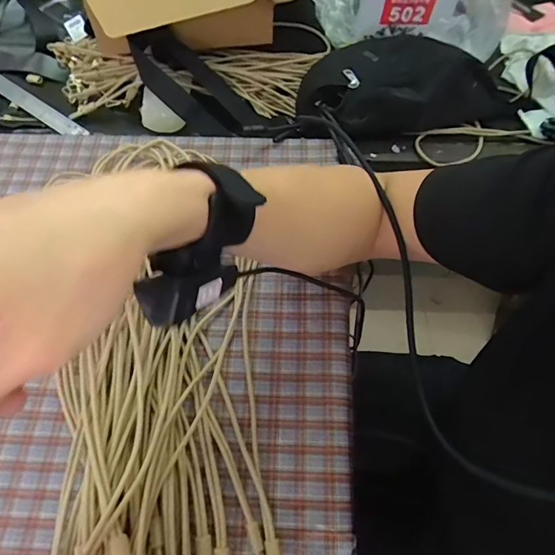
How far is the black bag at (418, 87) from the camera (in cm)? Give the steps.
Edges: (295, 111), (493, 78)
True size ≈ 27.6 cm
Apparent size = √((493 - 295)² + (111 - 78)²) = 201 px
Focal length ≈ 410 px
Distance = focal length · true size / apparent size = 410 · 27.6 / 201 = 56.3 cm
